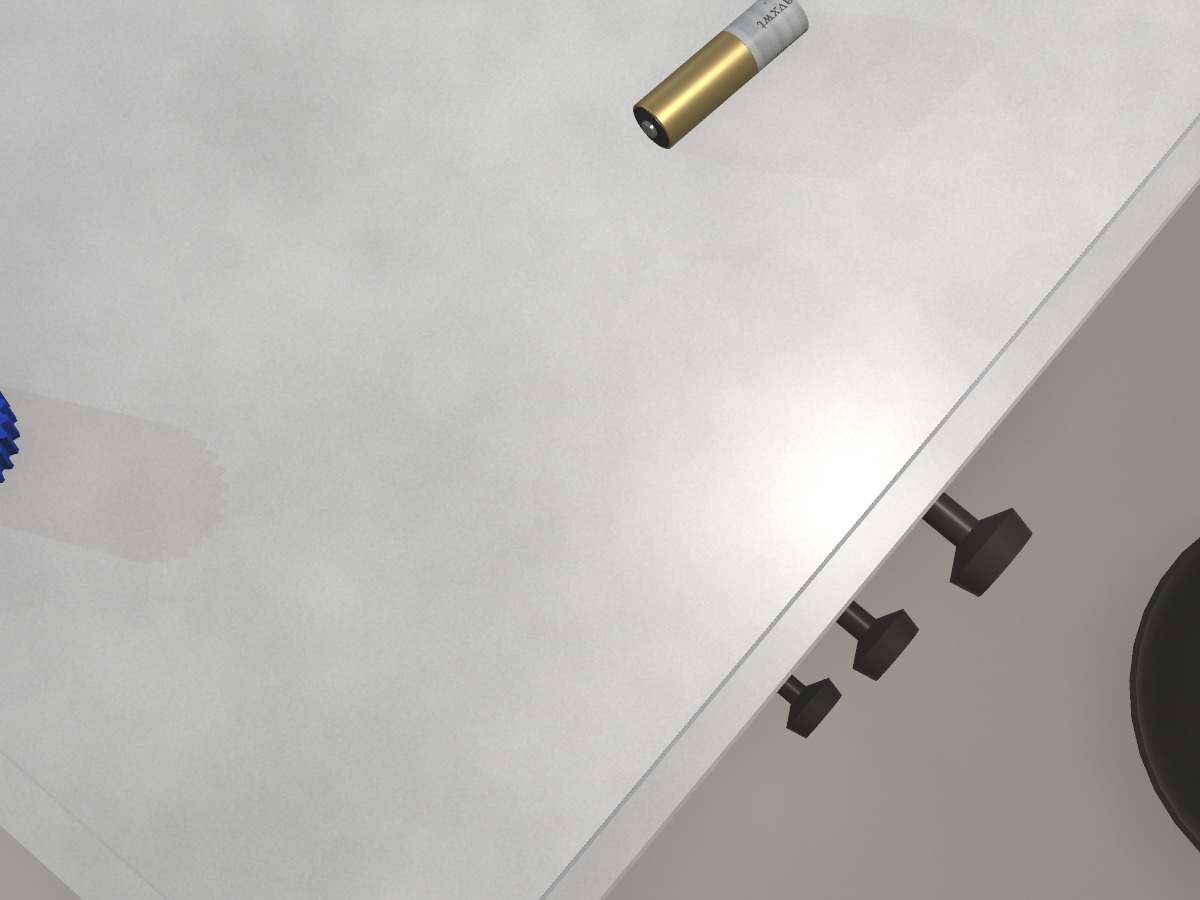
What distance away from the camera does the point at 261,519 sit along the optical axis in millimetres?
539

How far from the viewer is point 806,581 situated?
553mm

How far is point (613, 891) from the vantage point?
0.99m

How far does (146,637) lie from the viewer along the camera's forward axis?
0.53m

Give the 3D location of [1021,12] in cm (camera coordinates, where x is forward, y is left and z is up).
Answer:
(58.9, -11.2, 11.6)

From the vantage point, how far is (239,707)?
1.730 feet

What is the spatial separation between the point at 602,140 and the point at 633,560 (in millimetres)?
110

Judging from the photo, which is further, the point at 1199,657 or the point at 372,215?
the point at 1199,657

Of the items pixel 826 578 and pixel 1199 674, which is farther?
pixel 1199 674

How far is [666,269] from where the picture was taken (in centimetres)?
56.3

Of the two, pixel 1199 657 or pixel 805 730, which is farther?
pixel 1199 657

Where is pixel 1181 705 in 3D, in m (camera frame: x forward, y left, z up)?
(1.022, -0.268, -0.118)

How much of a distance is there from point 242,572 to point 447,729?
62mm

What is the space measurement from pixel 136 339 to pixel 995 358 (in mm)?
220

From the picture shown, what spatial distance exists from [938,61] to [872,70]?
0.059 feet

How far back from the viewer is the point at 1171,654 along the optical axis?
1020 millimetres

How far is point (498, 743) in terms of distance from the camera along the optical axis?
0.53 meters
